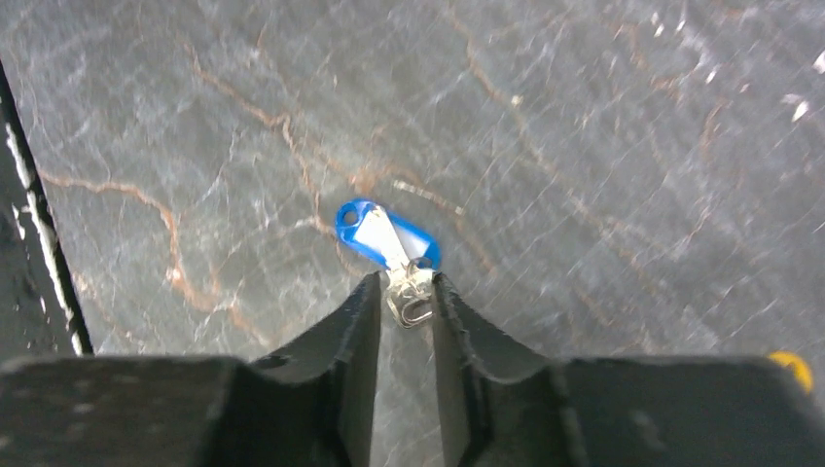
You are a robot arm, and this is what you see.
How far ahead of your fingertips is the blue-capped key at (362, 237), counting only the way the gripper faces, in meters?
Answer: I'd say 0.029 meters.
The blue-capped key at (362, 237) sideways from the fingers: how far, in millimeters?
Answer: My estimate is 19 millimeters left.
